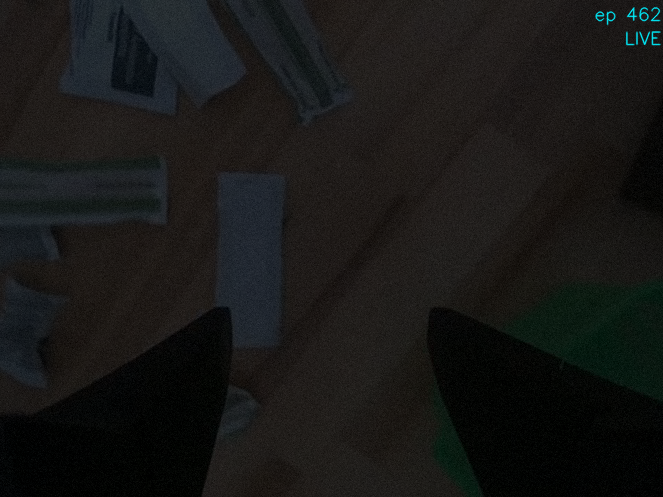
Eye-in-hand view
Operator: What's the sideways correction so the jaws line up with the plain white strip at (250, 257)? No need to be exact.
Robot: 3cm left
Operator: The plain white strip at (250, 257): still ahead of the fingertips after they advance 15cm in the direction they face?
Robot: no
